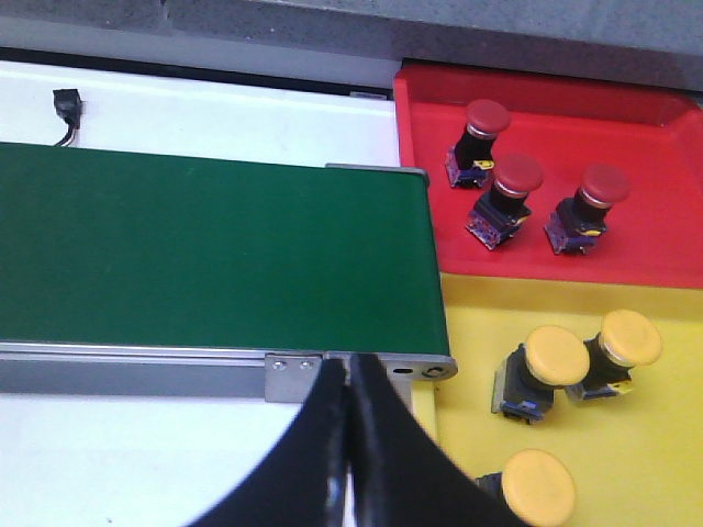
Give the depth of point (44, 279) relative to the camera. Answer in inches. Format: JSON
Answer: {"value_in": 12.4}
what depth is point (44, 291) at
Answer in inches. Format: JSON
Answer: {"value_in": 12.2}
Which one is more distant from the lens: point (674, 424) or point (546, 348)? Format: JSON
Answer: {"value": "point (674, 424)"}
checking depth order, point (631, 67) or point (85, 222) nearer the camera? Format: JSON
Answer: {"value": "point (85, 222)"}
camera to point (167, 405) distance pls
Answer in inches. Format: JSON
Answer: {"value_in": 13.8}
